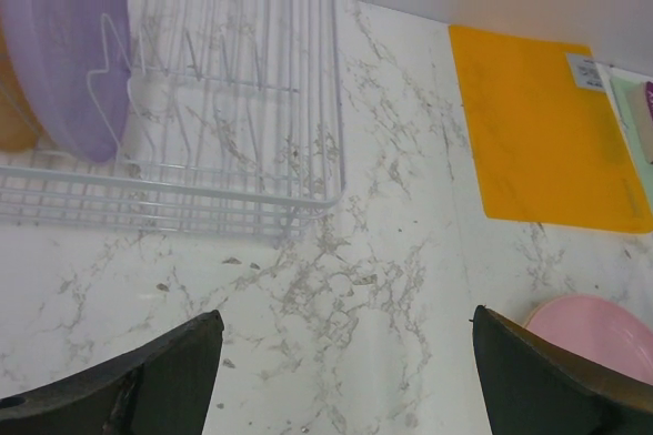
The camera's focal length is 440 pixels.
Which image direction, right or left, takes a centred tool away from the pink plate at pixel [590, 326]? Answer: left
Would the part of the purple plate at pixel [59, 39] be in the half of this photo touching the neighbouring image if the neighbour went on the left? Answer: yes
